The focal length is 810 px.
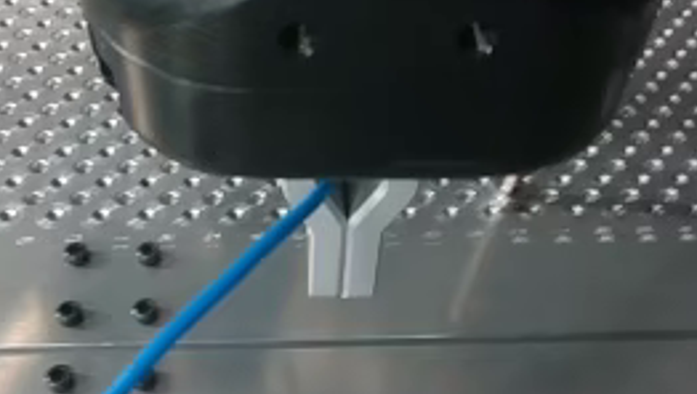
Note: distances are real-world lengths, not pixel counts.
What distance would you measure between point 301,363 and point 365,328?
0.032 meters

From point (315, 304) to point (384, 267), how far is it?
0.123 ft

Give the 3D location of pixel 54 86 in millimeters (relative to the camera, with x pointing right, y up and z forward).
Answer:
(-151, 57, 410)

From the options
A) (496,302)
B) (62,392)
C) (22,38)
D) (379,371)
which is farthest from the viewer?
(22,38)

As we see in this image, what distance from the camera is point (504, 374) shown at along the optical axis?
1.063 ft

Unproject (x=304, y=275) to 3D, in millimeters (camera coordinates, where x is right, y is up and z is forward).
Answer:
(-19, -34, 344)

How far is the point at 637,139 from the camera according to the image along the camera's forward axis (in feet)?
1.437

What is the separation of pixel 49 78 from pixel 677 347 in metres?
0.321

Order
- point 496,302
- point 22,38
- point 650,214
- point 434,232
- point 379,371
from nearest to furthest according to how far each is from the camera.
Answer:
point 379,371 < point 496,302 < point 434,232 < point 650,214 < point 22,38

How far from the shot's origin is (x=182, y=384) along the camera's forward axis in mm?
300

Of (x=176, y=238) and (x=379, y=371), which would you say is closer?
(x=379, y=371)

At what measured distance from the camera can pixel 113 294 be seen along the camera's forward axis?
32.4cm

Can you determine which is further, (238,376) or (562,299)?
(562,299)

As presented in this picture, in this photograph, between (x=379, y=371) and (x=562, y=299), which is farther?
(x=562, y=299)

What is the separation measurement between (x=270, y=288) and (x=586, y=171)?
0.174 m

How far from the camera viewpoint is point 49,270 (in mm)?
328

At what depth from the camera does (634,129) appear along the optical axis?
17.27 inches

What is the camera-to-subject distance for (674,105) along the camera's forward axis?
45.7 cm

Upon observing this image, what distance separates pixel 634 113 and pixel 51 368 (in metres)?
0.323

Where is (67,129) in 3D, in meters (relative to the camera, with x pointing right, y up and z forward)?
(-0.136, 0.033, 0.385)

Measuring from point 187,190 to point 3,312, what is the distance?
99mm

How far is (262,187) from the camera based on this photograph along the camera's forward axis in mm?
377

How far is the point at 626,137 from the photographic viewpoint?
1.422 ft
